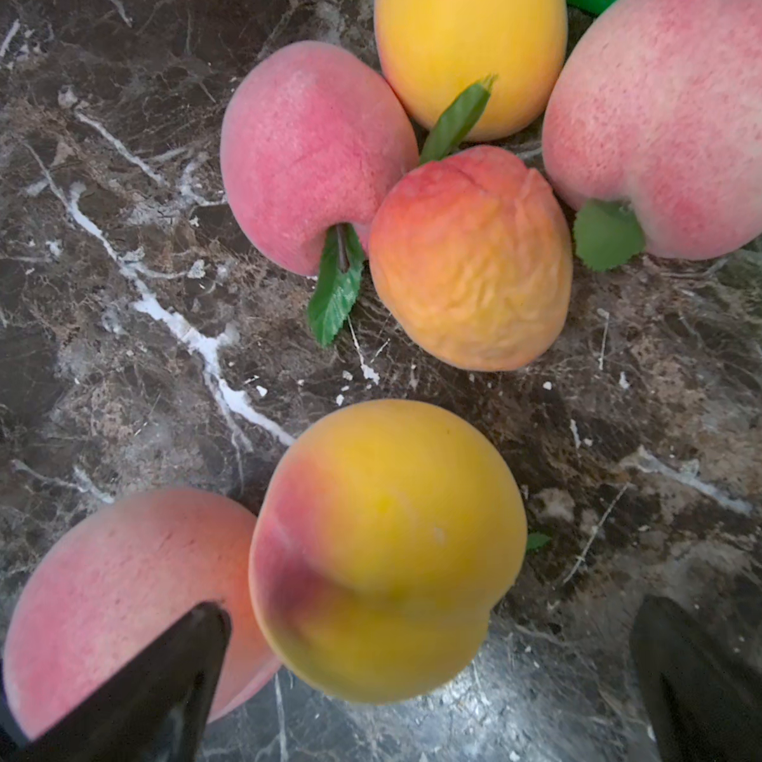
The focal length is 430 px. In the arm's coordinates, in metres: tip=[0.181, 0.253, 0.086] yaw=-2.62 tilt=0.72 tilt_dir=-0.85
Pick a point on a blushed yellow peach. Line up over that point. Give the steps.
Blushed yellow peach: pixel (387, 547)
Going straight down, the gripper lands at: (441, 610)
Gap right in the picture ≈ -0.011 m
Gap up in the picture ≈ 0.015 m
Picture right, in the arm's axes = (cos(yaw), sin(yaw)) = (cos(-2.62), sin(-2.62)) = (-0.867, -0.498)
Picture up, in the arm's axes = (-sin(yaw), cos(yaw)) = (0.498, -0.867)
Move = gap right × picture right + gap up × picture up = -0.011 × (-0.867, -0.498) + 0.015 × (0.498, -0.867) = (0.017, -0.008) m
Target = tip + move = (0.181, 0.253) + (0.017, -0.008) = (0.198, 0.245) m
Length of the move = √(0.017² + (-0.008)²) = 0.019 m
Lined up before moving (within 0.02 m)? 0.019 < 0.02, so yes
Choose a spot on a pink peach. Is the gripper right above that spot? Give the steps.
Pink peach: pixel (123, 594)
Going straight down, the gripper lands at: (441, 610)
Gap right in the picture ≈ -0.086 m
Gap up in the picture ≈ 0.001 m
Picture right, in the arm's axes = (cos(yaw), sin(yaw)) = (cos(-2.62), sin(-2.62)) = (-0.867, -0.498)
Picture up, in the arm's axes = (-sin(yaw), cos(yaw)) = (0.498, -0.867)
Move = gap right × picture right + gap up × picture up = -0.086 × (-0.867, -0.498) + 0.001 × (0.498, -0.867) = (0.075, 0.042) m
Target = tip + move = (0.181, 0.253) + (0.075, 0.042) = (0.256, 0.295) m
Length of the move = √(0.075² + 0.042²) = 0.086 m
Lined up (within 0.02 m)? 0.086 ≥ 0.02, so no
